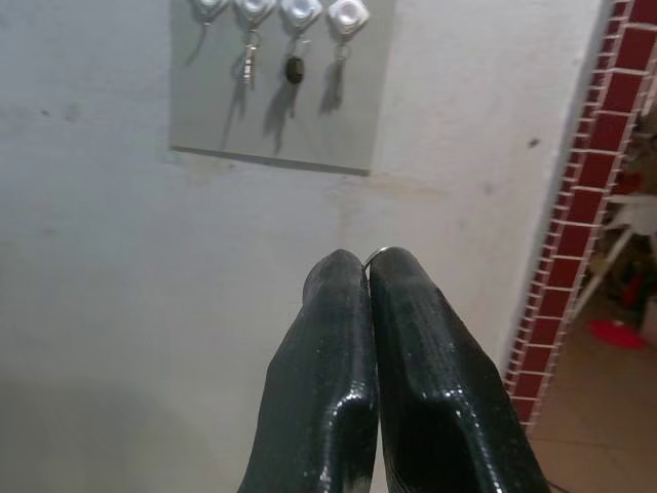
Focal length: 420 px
Prompt: The surface at (425, 96) — depth?
A) 9.5 cm B) 59.2 cm C) 17.5 cm D) 32.2 cm
Response: B

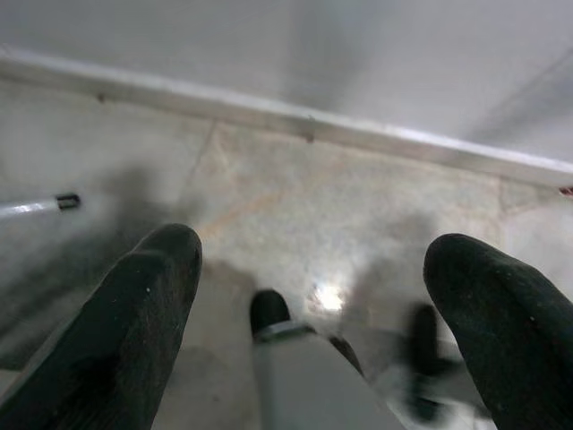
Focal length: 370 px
Prompt: The surface at (516, 401) — depth?
A) 11.3 cm B) 6.8 cm
Response: B

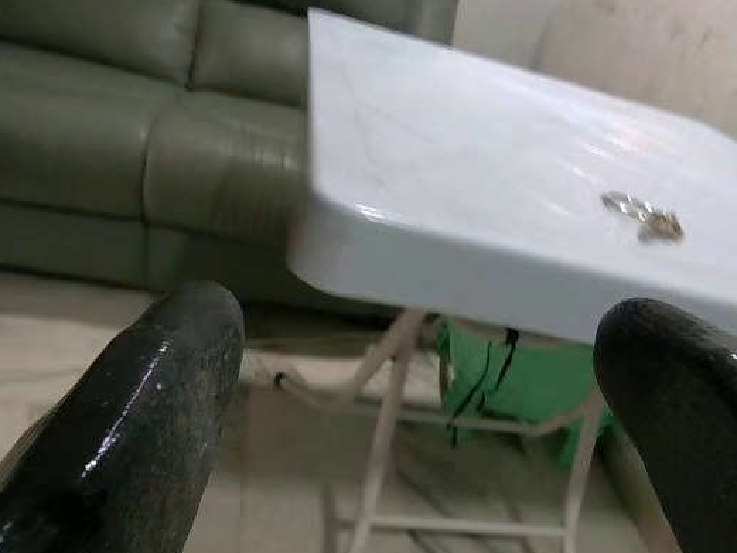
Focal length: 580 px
Prompt: The surface at (647, 241) — depth?
A) 240.2 cm B) 35.0 cm C) 126.3 cm D) 66.5 cm
Response: B

